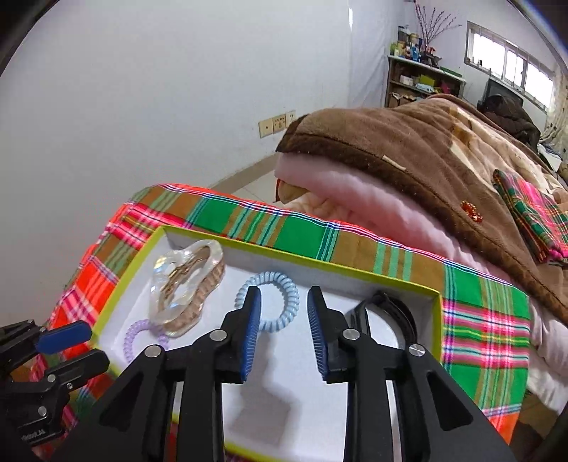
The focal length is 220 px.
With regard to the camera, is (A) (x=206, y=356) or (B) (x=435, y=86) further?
(B) (x=435, y=86)

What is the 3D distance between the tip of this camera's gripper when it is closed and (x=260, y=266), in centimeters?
6.9

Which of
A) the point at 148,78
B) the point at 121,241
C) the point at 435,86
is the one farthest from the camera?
the point at 435,86

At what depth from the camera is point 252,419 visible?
119 mm

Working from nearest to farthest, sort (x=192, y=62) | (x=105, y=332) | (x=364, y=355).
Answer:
(x=364, y=355)
(x=105, y=332)
(x=192, y=62)

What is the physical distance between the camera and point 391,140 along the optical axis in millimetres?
316

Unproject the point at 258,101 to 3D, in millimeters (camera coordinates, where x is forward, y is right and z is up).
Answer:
(876, -108, 638)

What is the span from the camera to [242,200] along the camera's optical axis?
265mm

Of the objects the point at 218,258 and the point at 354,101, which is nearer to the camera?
the point at 218,258

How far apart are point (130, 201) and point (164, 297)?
0.779 ft

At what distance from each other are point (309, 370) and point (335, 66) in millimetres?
1488

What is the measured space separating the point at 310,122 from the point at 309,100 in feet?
3.02

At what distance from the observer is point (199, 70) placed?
1.979ft

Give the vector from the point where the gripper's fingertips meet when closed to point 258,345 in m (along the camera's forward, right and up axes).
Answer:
(0.029, -0.020, -0.048)

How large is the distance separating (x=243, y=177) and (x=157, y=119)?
54.4 centimetres

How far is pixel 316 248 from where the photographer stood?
0.21 meters

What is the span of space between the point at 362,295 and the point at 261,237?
11.6 centimetres

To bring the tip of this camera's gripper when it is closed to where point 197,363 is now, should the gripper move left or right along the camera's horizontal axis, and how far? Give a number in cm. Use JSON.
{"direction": "left", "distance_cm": 3.0}

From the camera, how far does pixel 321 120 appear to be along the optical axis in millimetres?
355

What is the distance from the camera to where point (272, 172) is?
45.96 inches

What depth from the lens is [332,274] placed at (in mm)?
171

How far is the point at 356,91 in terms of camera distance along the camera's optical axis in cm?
128.0

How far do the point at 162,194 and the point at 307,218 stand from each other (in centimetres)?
22.2

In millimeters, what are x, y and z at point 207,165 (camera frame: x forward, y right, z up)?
(906, -334, 327)

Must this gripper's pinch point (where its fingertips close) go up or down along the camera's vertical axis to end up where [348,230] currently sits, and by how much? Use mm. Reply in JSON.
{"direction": "up", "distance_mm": 45}

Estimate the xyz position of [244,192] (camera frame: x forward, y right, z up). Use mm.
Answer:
(1087, -194, 233)
